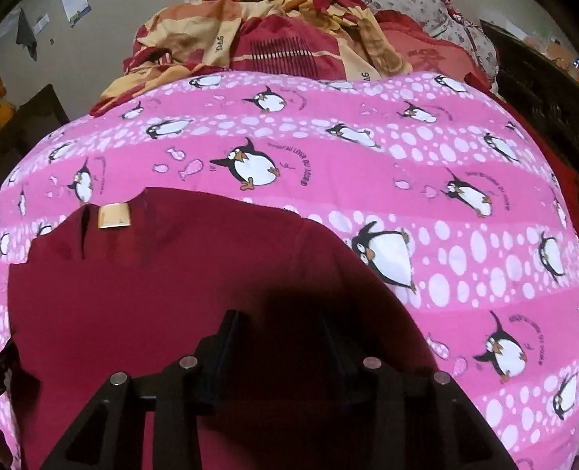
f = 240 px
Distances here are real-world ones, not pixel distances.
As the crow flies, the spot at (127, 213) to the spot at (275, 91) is 22.7 centimetres.
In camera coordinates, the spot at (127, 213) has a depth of 16.1 centimetres.
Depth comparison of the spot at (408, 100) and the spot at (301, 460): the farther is the spot at (408, 100).
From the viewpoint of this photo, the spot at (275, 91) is 26.9 centimetres away.
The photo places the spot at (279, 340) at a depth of 11.2 centimetres.
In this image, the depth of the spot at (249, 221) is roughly 14.5 centimetres.
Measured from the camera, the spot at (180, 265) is 14.2 centimetres away.
